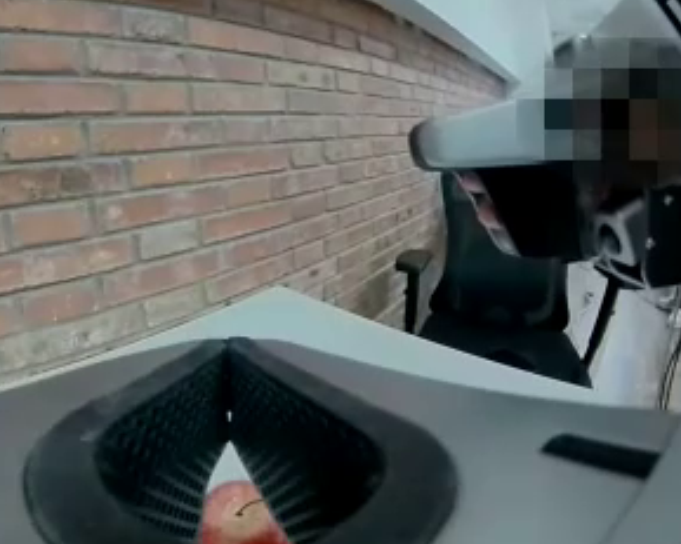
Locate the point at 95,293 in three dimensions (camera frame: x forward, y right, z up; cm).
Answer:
(43.5, -34.1, -4.7)

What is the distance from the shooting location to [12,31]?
0.770 feet

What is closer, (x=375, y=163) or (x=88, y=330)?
(x=88, y=330)

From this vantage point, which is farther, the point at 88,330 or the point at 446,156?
the point at 88,330

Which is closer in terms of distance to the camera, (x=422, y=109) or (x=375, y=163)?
(x=375, y=163)

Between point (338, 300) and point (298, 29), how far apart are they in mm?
681

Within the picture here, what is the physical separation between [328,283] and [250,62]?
567 millimetres

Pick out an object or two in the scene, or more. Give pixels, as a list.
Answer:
- apple [241,523]

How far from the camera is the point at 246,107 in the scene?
1.890 ft

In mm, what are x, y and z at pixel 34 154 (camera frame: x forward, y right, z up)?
(311, -369, 129)

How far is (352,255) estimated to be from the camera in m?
0.997

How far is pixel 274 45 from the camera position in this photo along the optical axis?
59.2 centimetres

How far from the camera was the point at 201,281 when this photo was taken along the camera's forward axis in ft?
1.940

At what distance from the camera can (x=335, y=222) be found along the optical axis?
0.896 metres

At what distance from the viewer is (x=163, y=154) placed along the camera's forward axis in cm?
46.6

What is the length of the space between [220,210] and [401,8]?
789 mm

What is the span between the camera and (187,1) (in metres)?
0.416

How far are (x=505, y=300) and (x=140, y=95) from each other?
1281mm
